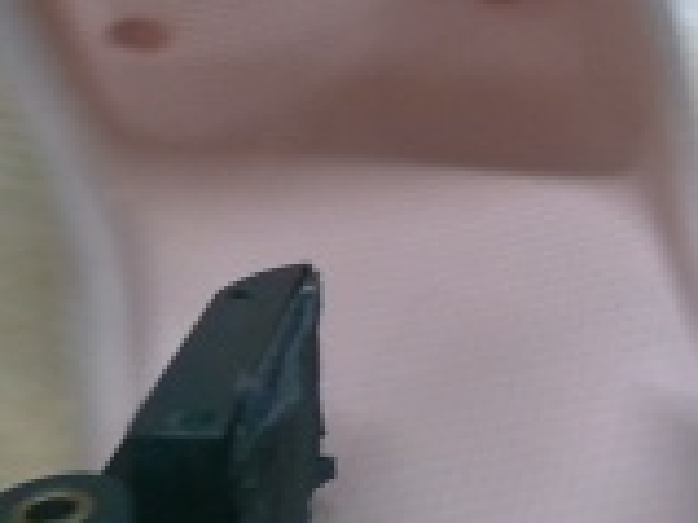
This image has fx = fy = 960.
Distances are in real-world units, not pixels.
point (476, 134) / point (349, 371) distance	54 mm.
nearest pick (point (454, 76), point (349, 371))	Point (349, 371).
spatial distance point (454, 76) to point (19, 318)	90 mm.
point (19, 318) depth	168 mm.
point (379, 134) observed depth	183 mm.
point (177, 314) camera distance	167 mm.
estimated depth of point (432, 450)	143 mm.
